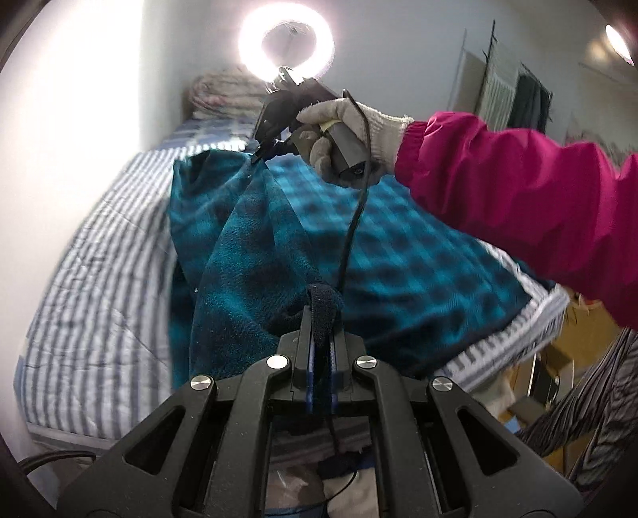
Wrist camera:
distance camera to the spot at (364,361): 7.8 cm
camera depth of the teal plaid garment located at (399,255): 33.3 cm
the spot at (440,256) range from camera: 34.8 cm
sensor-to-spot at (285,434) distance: 15.2 cm
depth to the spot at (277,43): 52.1 cm
